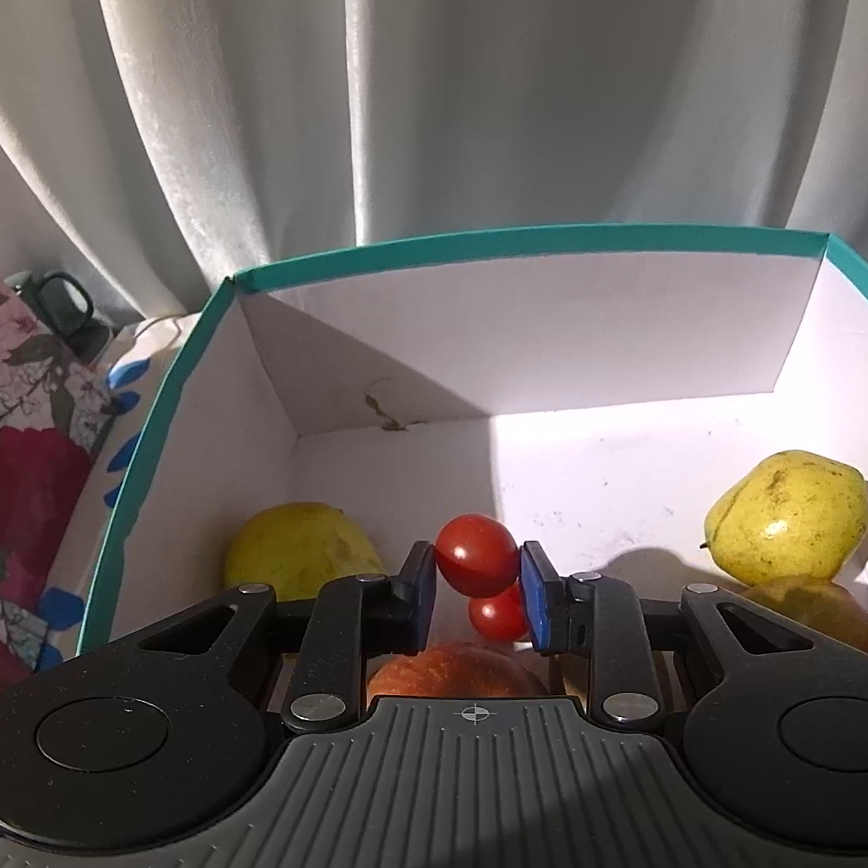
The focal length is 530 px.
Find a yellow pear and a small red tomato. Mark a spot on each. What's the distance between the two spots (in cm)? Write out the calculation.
Yellow pear: at (796, 515), depth: about 17.0 cm
Small red tomato: at (477, 553), depth: about 13.4 cm
Gap in the image plane: about 12.0 cm
Depth gap = 17.0 - 13.4 = 3.6 cm
Distance = sqrt(gap in the image plane^2 + depth gap^2) = sqrt(12.0^2 + 3.6^2) = 12.5 cm
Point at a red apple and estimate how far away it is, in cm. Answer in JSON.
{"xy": [454, 669], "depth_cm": 14.7}
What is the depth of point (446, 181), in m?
0.32
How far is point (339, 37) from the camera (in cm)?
23.6
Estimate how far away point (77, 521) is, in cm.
25.5
